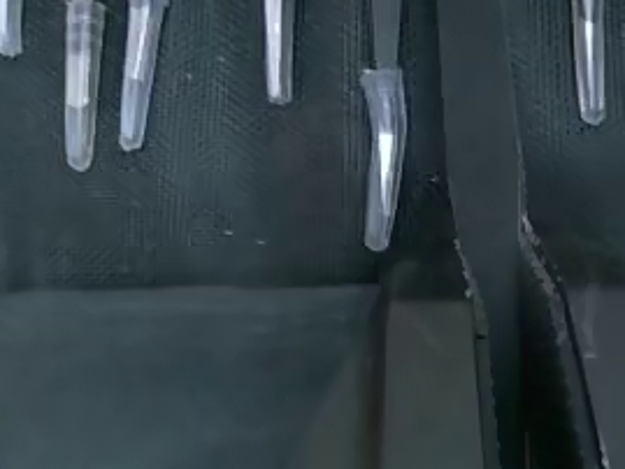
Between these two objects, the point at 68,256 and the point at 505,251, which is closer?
the point at 505,251

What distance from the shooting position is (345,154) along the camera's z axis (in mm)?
126

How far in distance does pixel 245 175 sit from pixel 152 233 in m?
0.016

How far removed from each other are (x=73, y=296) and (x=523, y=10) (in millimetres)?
75

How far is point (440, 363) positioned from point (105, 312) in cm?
7.4

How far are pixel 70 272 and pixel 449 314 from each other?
0.077 meters

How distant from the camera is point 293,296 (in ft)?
0.410

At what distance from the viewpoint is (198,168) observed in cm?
13.3

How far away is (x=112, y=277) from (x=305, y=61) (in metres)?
0.041

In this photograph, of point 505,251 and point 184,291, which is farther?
point 184,291

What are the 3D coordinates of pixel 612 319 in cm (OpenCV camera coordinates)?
(2.4, 0.7, 7.1)

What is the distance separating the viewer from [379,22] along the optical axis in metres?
0.125

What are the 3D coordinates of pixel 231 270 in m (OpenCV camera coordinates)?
(-0.011, 0.005, 0.129)

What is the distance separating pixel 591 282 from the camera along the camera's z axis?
7.6 centimetres

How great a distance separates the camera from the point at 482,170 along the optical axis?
0.102 m

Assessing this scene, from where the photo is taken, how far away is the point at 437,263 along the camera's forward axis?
8.3 cm

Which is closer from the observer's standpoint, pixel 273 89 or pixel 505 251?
pixel 505 251

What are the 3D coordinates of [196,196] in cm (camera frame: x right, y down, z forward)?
(-1.6, -0.6, 13.3)

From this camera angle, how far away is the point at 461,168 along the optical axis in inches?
4.07

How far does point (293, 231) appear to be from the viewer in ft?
0.417

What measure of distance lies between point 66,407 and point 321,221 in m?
0.043
